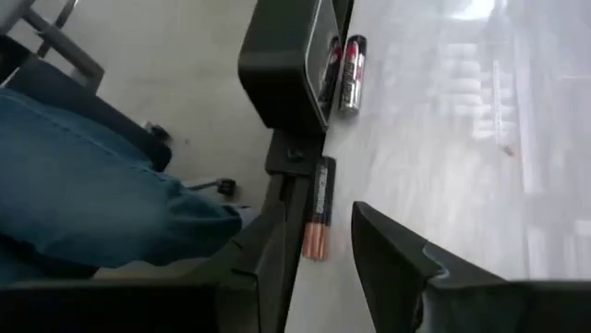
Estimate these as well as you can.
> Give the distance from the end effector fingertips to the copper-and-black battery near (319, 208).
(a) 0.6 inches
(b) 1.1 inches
a
